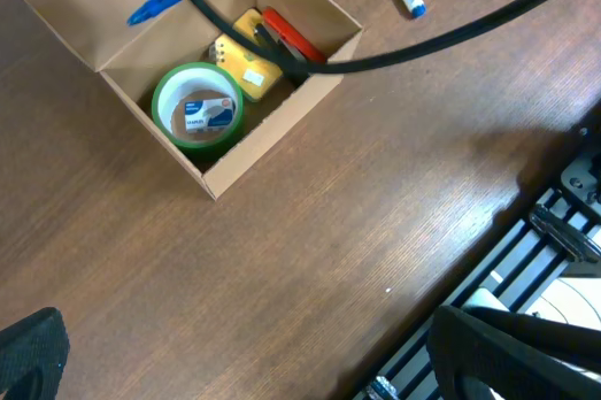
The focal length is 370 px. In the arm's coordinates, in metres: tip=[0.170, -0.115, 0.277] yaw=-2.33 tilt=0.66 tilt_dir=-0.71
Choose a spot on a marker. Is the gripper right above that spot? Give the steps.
Marker: at (410, 5)
Where the gripper would land: (261, 283)
Offset right in the image ≈ 0.167 m
Offset up in the image ≈ 0.309 m
Image right, in the arm's axes = (cos(yaw), sin(yaw)) = (cos(-2.33), sin(-2.33)) = (-0.688, -0.725)
Image up, in the arm's axes = (-sin(yaw), cos(yaw)) = (0.725, -0.688)
Move = offset right · image right + offset up · image up = 0.167 · (-0.688, -0.725) + 0.309 · (0.725, -0.688) = (0.109, -0.334) m
Goal = tip + move = (0.170, -0.115) + (0.109, -0.334) = (0.279, -0.449) m
Length of the move = √(0.109² + (-0.334)²) = 0.351 m
Lined up (within 0.02 m)? 0.351 ≥ 0.02, so no
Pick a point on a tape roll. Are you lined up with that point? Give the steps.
Tape roll: at (194, 77)
Where the gripper would land: (261, 283)
Offset right in the image ≈ -0.070 m
Offset up in the image ≈ 0.207 m
Image right, in the arm's axes = (cos(yaw), sin(yaw)) = (cos(-2.33), sin(-2.33)) = (-0.688, -0.725)
Image up, in the arm's axes = (-sin(yaw), cos(yaw)) = (0.725, -0.688)
Move = offset right · image right + offset up · image up = -0.070 · (-0.688, -0.725) + 0.207 · (0.725, -0.688) = (0.198, -0.092) m
Goal = tip + move = (0.170, -0.115) + (0.198, -0.092) = (0.368, -0.207) m
Length of the move = √(0.198² + (-0.092)²) = 0.218 m
Lined up (within 0.02 m)? 0.218 ≥ 0.02, so no
